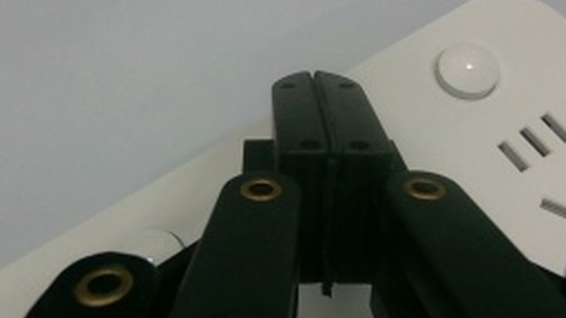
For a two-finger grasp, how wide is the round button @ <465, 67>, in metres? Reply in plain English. About 0.015 m, judging by the image.
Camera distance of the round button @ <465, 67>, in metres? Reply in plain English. Looks like 0.118 m.
